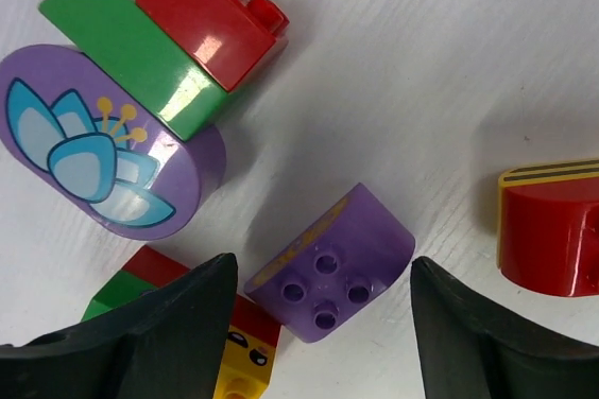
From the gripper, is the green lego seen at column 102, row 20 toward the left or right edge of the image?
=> Left
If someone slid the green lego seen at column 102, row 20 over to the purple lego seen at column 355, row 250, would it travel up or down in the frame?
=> Down
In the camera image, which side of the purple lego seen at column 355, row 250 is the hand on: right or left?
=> Left
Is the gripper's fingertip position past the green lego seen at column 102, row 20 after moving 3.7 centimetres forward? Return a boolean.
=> True
